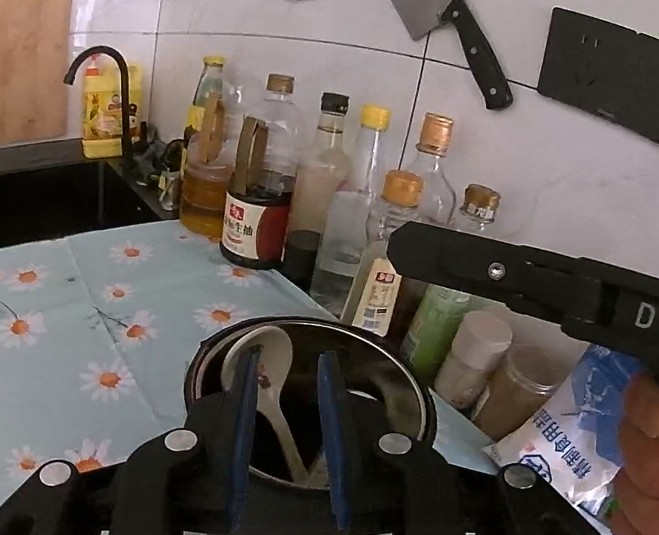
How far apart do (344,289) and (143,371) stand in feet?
0.791

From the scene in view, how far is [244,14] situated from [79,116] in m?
0.521

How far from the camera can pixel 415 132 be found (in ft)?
1.435

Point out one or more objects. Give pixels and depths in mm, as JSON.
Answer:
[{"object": "daisy cloth", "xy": [36, 324], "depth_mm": 355}, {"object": "sink", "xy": [56, 211], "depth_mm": 821}, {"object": "holder", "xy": [411, 384], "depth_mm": 182}]

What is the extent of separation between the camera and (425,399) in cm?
17.2

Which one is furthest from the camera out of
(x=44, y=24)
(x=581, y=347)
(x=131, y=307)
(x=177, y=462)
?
(x=44, y=24)

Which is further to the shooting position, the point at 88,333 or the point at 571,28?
the point at 88,333

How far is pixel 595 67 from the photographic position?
27.4 cm

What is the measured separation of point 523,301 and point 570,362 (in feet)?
1.025

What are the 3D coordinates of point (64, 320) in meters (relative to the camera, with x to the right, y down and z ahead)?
(-0.284, 0.059, 0.375)

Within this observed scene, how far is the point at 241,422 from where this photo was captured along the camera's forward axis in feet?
0.289

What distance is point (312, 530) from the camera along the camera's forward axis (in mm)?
134

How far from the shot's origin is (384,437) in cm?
8.3

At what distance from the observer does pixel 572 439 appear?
0.966 ft

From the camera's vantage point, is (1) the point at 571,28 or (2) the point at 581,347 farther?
(2) the point at 581,347

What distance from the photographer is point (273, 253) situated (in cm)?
55.2

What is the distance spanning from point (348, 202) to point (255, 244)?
0.151m

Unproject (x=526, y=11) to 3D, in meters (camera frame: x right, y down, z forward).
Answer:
(0.197, -0.244, 0.308)
